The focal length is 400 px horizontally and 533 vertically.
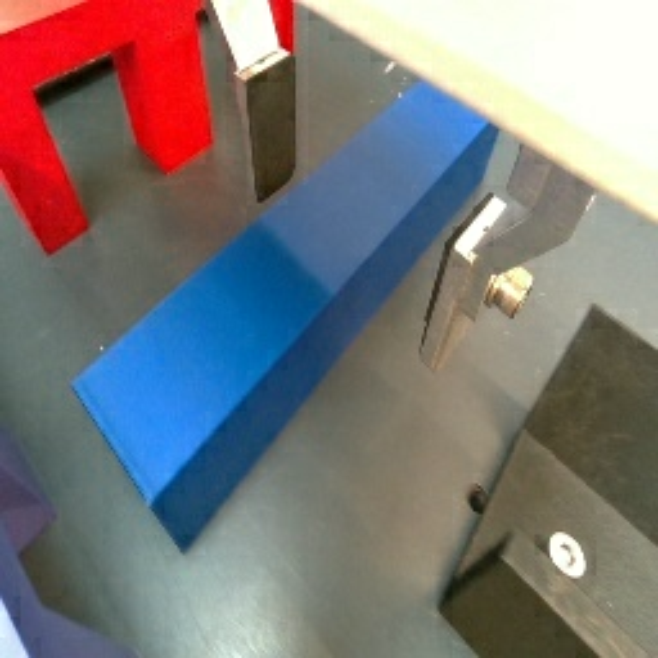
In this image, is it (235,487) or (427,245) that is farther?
(427,245)

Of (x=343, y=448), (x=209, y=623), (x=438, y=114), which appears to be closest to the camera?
(x=209, y=623)

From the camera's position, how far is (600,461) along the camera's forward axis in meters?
0.133

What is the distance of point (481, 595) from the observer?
0.098 meters

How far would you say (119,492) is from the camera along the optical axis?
0.133 meters

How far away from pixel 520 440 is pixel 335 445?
0.215 ft

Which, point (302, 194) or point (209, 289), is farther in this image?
point (302, 194)

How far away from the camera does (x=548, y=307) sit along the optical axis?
18.0cm

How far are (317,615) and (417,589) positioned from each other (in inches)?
1.25

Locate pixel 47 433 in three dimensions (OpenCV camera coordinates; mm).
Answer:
(-97, 27, 141)

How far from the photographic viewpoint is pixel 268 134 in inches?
5.90

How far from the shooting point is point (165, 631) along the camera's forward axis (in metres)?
0.116

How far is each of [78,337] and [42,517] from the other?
0.183 feet

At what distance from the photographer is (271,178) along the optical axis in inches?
5.91

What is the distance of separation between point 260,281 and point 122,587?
0.081 meters

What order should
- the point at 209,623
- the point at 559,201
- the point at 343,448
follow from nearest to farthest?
the point at 559,201 → the point at 209,623 → the point at 343,448

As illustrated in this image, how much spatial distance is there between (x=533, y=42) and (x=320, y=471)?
0.111 metres

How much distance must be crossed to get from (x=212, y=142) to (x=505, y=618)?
0.208m

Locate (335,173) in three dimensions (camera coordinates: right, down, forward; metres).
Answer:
(0.006, -0.046, 0.156)

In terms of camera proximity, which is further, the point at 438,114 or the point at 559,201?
the point at 438,114

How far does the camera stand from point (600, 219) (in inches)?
8.25

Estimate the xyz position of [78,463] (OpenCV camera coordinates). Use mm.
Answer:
(-83, 34, 137)

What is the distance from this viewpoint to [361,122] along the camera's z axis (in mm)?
237
